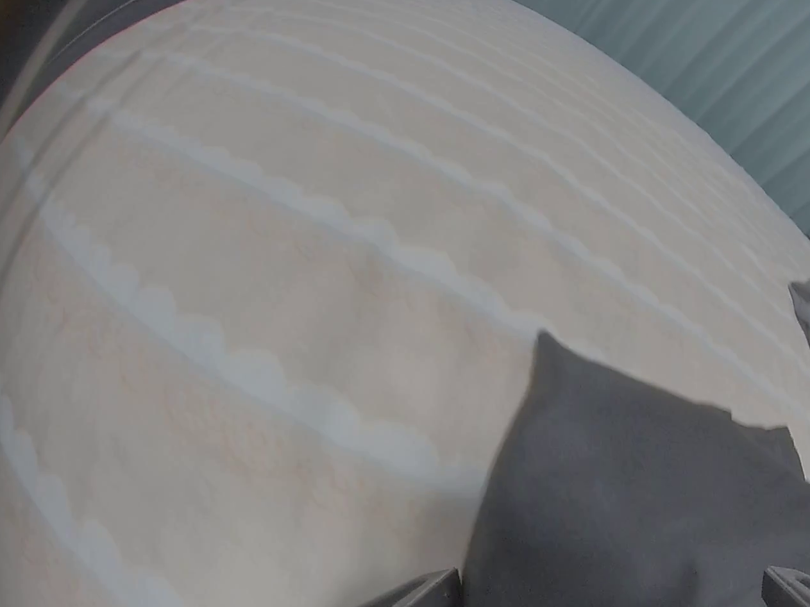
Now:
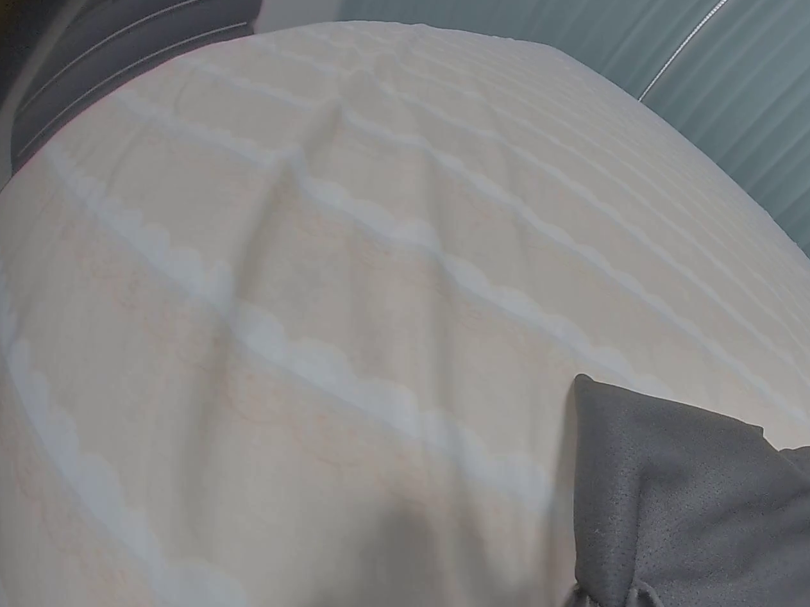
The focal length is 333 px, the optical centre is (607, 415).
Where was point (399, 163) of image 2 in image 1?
out of view
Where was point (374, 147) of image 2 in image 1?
out of view
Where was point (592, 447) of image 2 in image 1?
moved
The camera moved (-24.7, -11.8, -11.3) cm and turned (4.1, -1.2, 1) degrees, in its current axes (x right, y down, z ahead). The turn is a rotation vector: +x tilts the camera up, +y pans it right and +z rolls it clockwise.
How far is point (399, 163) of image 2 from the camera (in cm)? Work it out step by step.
In image 1: out of view, so can't triangulate
Depth by eye: about 14.0 cm
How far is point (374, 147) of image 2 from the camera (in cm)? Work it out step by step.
In image 1: out of view, so can't triangulate
Depth by eye: about 13.4 cm
